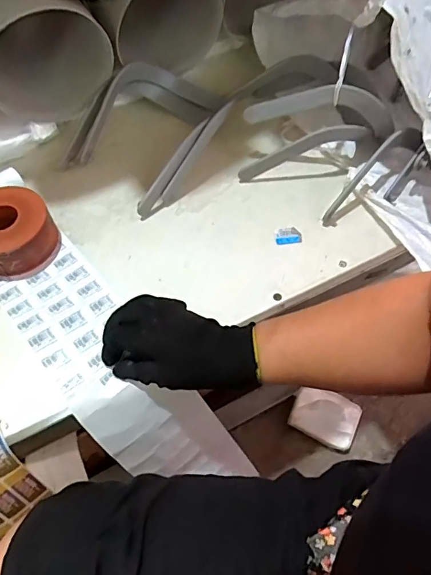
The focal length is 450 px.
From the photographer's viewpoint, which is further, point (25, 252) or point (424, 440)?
point (25, 252)

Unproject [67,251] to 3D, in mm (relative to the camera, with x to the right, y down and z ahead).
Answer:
(-178, -43, 536)

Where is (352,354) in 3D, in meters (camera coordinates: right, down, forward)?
(0.114, 0.056, 0.372)

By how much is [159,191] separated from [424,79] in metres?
0.34

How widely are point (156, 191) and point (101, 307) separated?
17.0 cm

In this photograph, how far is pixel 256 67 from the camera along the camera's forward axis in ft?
2.40

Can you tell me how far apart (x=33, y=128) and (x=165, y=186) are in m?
0.21

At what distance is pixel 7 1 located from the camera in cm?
50.9

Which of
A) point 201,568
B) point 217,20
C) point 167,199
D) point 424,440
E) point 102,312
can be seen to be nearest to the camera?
point 424,440

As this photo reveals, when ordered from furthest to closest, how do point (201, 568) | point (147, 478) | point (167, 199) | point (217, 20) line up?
point (217, 20) → point (167, 199) → point (147, 478) → point (201, 568)

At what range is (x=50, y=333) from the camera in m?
0.47

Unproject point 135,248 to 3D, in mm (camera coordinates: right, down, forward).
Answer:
(-96, -46, 534)

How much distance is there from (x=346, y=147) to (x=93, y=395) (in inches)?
17.74

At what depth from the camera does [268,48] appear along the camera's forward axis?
698mm

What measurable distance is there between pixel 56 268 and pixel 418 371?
1.298 feet

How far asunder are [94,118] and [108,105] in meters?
0.03

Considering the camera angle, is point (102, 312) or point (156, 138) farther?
point (156, 138)

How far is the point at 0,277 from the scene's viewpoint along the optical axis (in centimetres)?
51.3

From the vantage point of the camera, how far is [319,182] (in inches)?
23.58

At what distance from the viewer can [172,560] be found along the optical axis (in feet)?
1.14

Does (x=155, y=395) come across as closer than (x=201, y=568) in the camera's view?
No

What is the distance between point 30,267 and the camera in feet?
1.71

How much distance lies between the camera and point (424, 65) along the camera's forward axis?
19.87 inches
